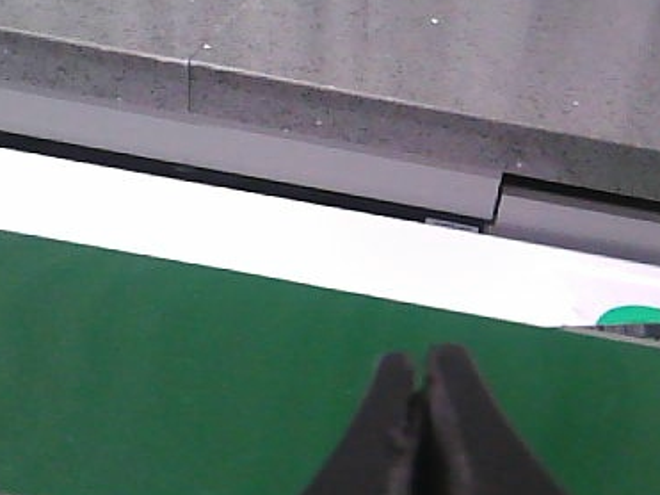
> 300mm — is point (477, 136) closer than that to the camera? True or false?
False
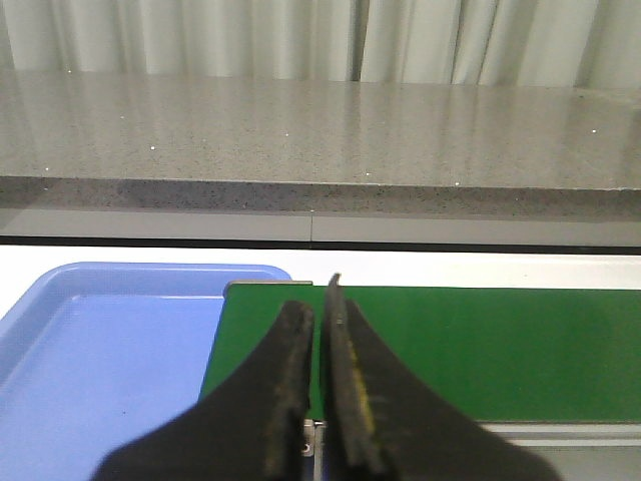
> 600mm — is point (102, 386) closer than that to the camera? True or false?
True
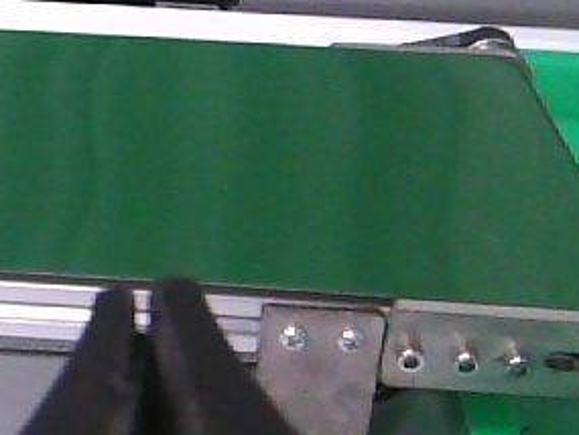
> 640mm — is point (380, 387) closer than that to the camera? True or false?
True
